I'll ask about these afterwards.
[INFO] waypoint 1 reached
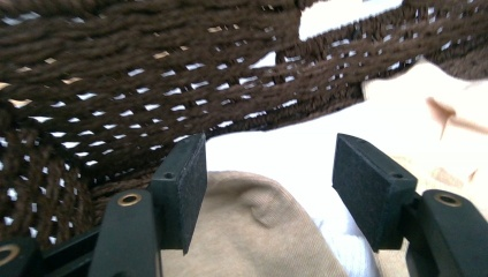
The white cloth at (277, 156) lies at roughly 164 millimeters from the camera.
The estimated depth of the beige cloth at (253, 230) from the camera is 123 millimeters.
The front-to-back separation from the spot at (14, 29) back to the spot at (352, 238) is 32 millimeters.
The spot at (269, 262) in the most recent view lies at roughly 117 millimeters from the camera.
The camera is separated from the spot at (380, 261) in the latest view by 97 millimeters.
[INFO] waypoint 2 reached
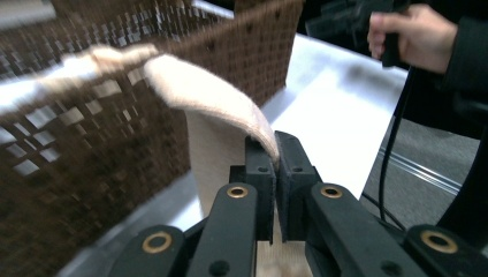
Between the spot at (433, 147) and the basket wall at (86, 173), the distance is 1568 millimeters.
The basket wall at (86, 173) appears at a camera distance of 147 millimeters.
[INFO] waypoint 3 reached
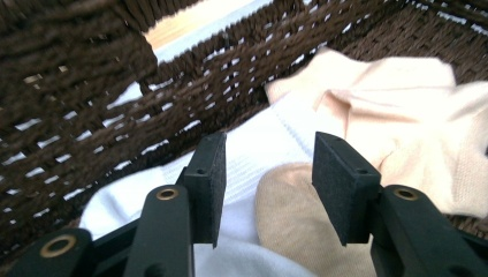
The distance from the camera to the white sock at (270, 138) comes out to 156 millimeters.
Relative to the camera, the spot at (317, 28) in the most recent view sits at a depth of 172 millimeters.
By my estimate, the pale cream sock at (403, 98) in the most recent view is 148 millimeters from the camera.
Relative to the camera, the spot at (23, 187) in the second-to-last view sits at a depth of 122 millimeters.
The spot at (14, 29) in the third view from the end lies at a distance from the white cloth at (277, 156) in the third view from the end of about 137 millimeters.
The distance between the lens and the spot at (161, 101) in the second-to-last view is 166 millimeters.
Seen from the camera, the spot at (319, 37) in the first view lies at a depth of 147 millimeters.
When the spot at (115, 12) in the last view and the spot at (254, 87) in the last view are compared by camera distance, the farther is the spot at (254, 87) in the last view.
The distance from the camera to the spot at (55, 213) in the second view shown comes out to 144 millimeters.
